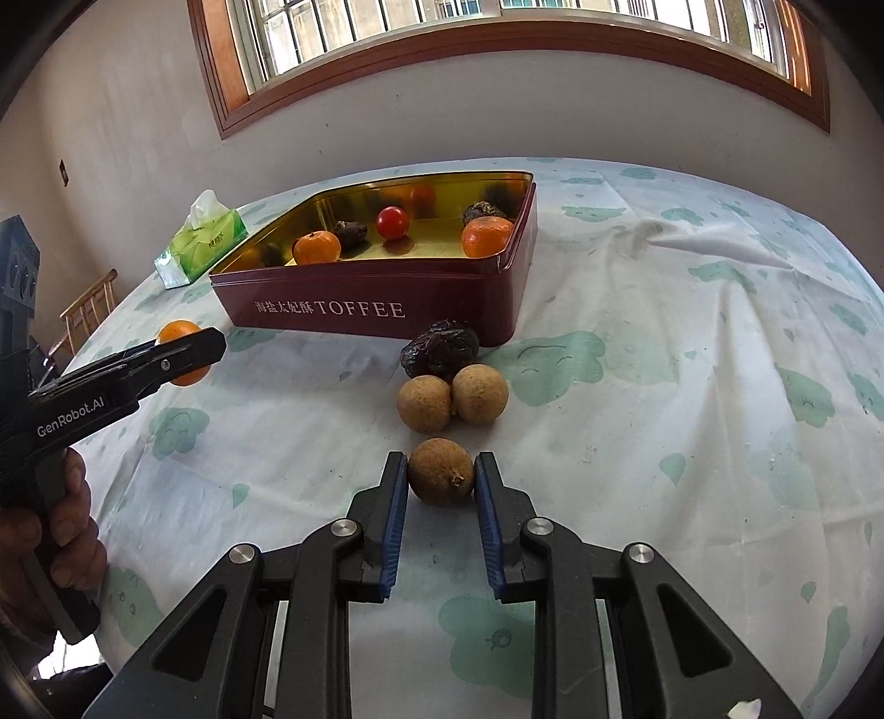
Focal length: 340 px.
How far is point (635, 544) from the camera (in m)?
0.065
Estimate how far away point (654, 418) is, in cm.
12.8
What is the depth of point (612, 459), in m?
0.120
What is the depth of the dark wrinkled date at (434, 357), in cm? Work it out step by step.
Physical size: about 3.5 cm
Endpoints: (408, 377), (472, 330)
Size in pixels = sqrt((472 - 408)^2 + (377 - 330)^2) = 79 px
Depth = focal length * physical size / size in pixels = 340 * 3.5 / 79 = 15.1 cm
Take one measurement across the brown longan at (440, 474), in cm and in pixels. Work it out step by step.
Physical size: about 2.4 cm
Endpoints: (438, 506), (443, 438)
Size in pixels = sqrt((443 - 438)^2 + (506 - 438)^2) = 68 px
